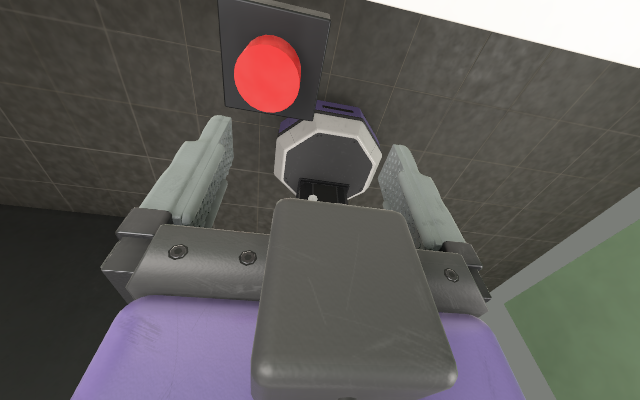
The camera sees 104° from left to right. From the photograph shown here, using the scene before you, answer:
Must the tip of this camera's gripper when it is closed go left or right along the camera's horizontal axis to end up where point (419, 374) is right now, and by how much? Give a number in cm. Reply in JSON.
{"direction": "right", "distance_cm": 1.9}

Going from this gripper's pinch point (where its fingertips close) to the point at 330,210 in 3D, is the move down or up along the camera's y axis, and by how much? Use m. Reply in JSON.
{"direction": "down", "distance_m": 0.033}

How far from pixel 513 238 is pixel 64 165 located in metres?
3.055

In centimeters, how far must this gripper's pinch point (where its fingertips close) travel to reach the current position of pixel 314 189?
100.3

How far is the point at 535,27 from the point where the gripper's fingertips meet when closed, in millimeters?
258

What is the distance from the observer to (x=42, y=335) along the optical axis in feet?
3.858

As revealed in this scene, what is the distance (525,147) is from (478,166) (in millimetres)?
242

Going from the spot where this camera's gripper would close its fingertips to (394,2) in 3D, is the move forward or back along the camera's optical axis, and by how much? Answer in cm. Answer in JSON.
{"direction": "forward", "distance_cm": 6.5}

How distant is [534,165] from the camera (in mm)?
1472

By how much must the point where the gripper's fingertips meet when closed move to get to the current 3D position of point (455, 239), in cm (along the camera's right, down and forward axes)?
(6.0, 4.7, -5.3)

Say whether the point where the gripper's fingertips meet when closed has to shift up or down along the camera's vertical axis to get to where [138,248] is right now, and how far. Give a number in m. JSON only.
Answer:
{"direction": "down", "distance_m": 0.045}

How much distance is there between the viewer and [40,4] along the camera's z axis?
3.011ft

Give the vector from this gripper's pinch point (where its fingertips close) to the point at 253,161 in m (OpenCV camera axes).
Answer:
(-0.372, -0.187, 1.260)

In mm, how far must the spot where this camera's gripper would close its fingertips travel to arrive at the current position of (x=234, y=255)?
100

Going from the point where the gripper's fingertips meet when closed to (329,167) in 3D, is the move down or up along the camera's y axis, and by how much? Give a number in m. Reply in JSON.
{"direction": "up", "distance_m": 0.118}

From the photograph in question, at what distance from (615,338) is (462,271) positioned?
9.834ft

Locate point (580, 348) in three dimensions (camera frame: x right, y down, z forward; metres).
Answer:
(2.164, 1.233, 2.077)

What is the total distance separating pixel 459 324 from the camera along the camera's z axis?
2.57 inches

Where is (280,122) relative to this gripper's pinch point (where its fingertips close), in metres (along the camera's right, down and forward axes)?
(-0.193, -0.359, 1.100)

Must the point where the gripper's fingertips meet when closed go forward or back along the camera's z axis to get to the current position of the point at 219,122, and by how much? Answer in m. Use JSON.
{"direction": "back", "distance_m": 0.024}
